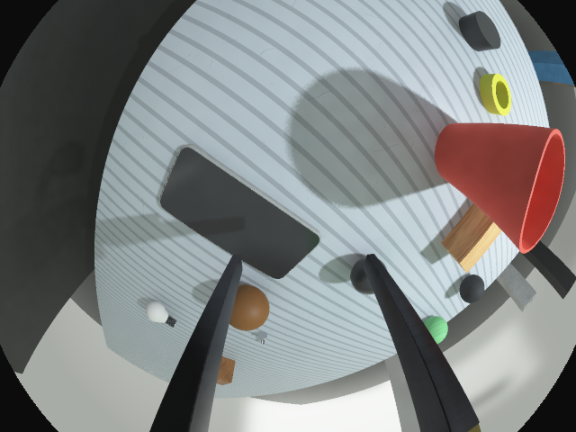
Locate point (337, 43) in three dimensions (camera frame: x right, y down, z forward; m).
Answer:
(0.039, -0.134, 0.107)

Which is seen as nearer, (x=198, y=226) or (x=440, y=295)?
(x=198, y=226)

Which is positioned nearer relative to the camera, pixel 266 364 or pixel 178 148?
pixel 178 148

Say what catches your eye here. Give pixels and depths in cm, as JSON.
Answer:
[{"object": "bolt", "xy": [262, 337], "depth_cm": 25.9}, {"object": "bulb", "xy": [159, 314], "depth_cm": 22.9}, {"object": "cup", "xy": [488, 178], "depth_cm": 7.8}, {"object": "block", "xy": [471, 238], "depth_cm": 15.2}, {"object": "phone", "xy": [236, 214], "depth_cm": 16.7}, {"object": "ball", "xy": [361, 278], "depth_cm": 17.0}]

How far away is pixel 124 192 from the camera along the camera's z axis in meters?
0.165

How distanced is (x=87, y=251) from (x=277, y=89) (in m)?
1.187

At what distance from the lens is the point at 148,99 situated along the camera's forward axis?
12.4 centimetres

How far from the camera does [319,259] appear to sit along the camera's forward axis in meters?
0.199

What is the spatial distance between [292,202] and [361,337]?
0.936 ft

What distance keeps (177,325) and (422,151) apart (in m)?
0.439

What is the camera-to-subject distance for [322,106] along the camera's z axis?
5.23 inches

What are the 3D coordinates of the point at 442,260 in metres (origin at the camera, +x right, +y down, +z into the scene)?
(0.210, 0.060, 0.204)

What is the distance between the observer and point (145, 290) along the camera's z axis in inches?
9.45

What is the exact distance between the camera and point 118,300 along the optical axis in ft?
0.885

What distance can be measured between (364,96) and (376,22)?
7.5 cm

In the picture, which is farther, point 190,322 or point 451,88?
point 190,322

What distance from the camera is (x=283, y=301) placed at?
0.231 m

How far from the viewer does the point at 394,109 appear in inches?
5.10
